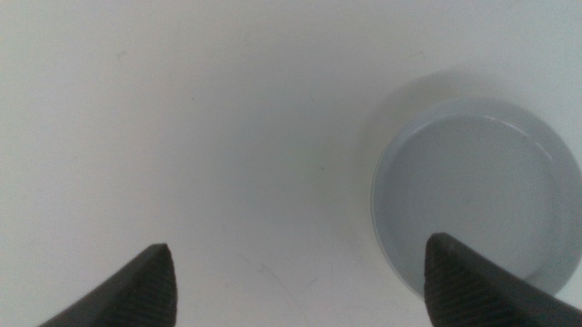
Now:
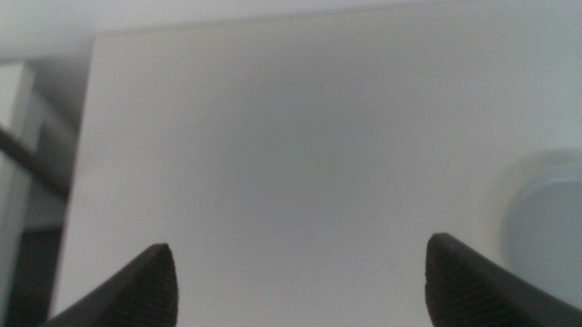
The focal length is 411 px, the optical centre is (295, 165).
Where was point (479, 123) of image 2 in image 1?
[331, 55]
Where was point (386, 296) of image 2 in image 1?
[251, 305]
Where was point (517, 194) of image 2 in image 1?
[382, 141]
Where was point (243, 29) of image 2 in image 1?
out of view
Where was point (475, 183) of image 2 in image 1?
[333, 137]
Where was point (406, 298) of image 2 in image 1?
[273, 301]
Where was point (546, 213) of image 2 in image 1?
[414, 156]
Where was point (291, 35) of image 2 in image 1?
out of view
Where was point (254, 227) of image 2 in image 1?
[74, 267]
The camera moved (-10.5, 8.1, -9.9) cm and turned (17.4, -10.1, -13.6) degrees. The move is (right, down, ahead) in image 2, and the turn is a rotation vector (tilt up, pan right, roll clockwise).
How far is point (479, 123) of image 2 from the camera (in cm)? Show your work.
In image 1: (331, 55)
Lens distortion: small
With the camera's turn undone = (331, 55) rotated by (-17.4, 10.1, 13.6) degrees = (414, 200)
Shift in y = 200 − 123 = 77 px
Pixels from centre = 200 − 165 = 35 px
Depth = (focal length × move down − pixels from centre × move ahead) ÷ shift = (411 × 8.1 − 35 × (-9.9)) ÷ 77 = (3329.1 − (-346.5)) ÷ 77 = 3675.6 ÷ 77 = 47.7 cm
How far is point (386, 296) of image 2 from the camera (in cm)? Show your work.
In image 1: (251, 305)
Lens distortion: small
With the camera's turn undone = (251, 305) rotated by (-17.4, 10.1, 13.6) degrees = (269, 453)
Shift in y = 453 − 296 = 157 px
Pixels from centre = 453 − 165 = 288 px
Depth = (focal length × move down − pixels from centre × move ahead) ÷ shift = (411 × 8.1 − 288 × (-9.9)) ÷ 157 = (3329.1 − (-2851.2)) ÷ 157 = 6180.3 ÷ 157 = 39.4 cm
